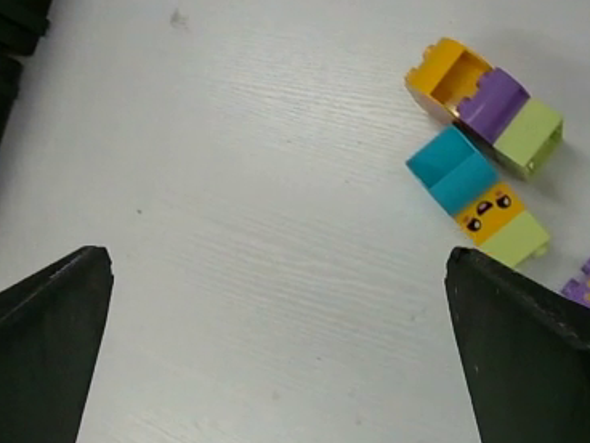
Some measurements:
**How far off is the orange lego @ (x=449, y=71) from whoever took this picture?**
roughly 32.1 centimeters

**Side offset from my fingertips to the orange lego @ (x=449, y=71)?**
8.8 centimeters to the right

